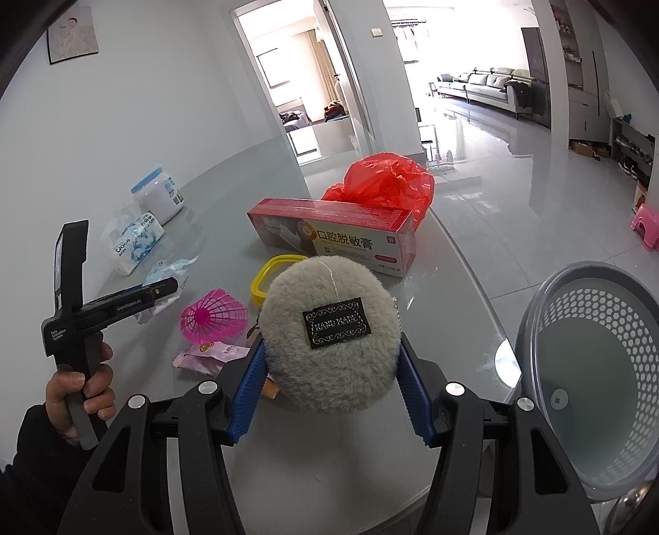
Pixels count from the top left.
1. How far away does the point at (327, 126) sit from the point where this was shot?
84.8 cm
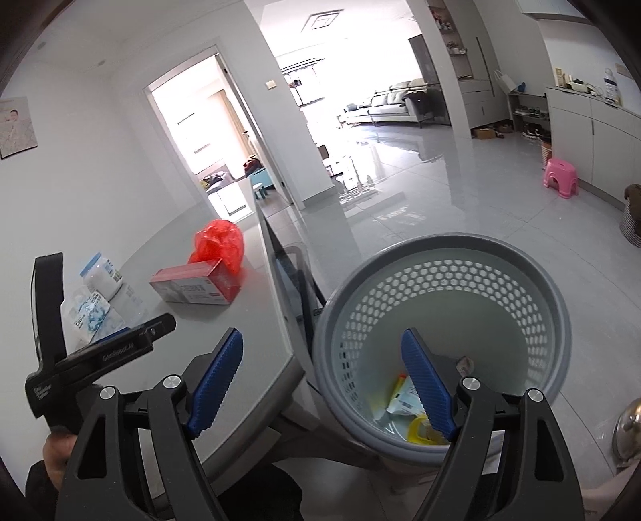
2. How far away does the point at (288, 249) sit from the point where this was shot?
109.7 cm
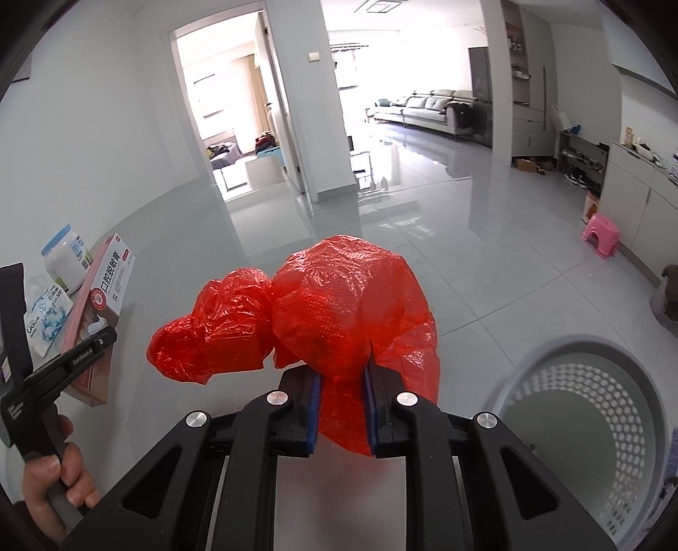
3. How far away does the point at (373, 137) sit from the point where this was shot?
404.1 cm
